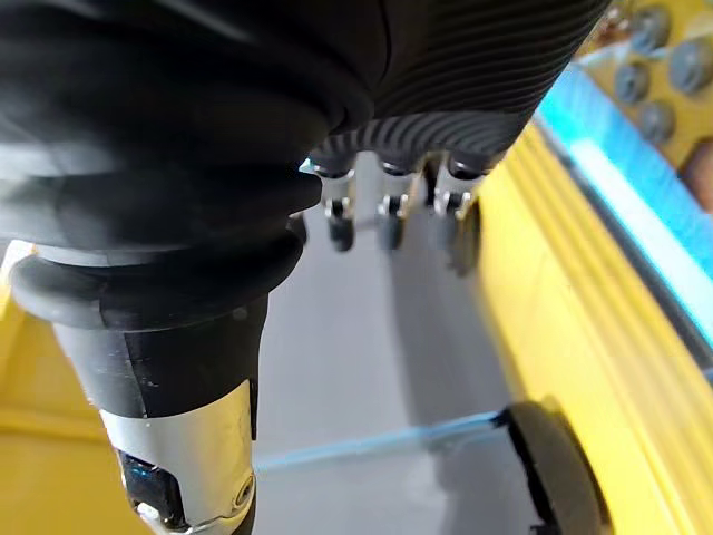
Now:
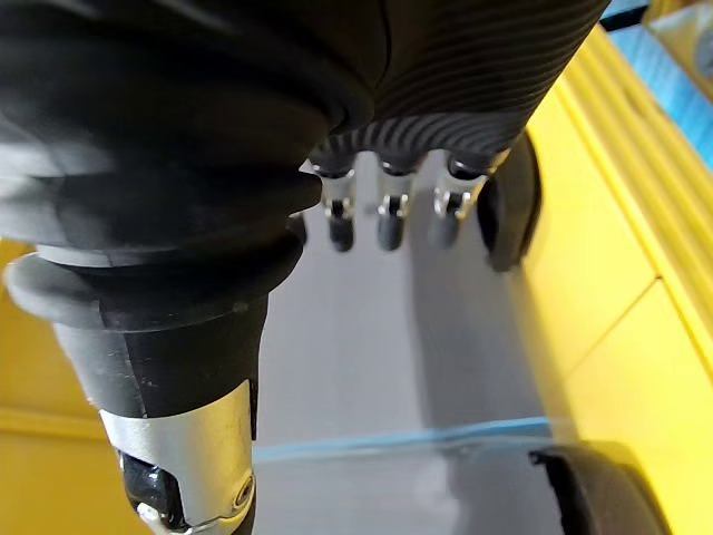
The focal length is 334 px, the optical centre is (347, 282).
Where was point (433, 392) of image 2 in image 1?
[418, 393]
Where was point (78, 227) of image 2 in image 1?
on the gripper
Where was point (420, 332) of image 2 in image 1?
[403, 340]
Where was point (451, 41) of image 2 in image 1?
on the gripper
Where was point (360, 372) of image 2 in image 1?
[351, 381]
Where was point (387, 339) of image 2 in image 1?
[373, 348]
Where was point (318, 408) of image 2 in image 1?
[313, 417]
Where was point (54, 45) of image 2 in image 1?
on the gripper
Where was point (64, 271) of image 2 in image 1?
on the gripper
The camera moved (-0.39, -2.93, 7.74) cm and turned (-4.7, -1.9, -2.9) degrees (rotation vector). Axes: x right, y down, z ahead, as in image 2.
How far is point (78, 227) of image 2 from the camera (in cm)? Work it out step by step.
Match in image 1: it moves with the camera, so can't triangulate
Depth by eye ~ 4.8 cm
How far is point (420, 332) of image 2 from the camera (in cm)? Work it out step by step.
Match in image 1: (403, 340)
Lens distortion: small
Without the rotation = (403, 340) rotated by (4.7, 1.9, 2.9) degrees = (411, 315)
Parallax in y = 315 - 332 = -17 px
Pixels from centre = 315 - 282 = 33 px
Depth = (focal length * move down - pixels from centre * move ahead) / parallax = (334 * (-2.93) - 33 * 7.74) / (-17) = (-978.62 - 255.42) / (-17) = -1234.04 / (-17) = 72.6 cm
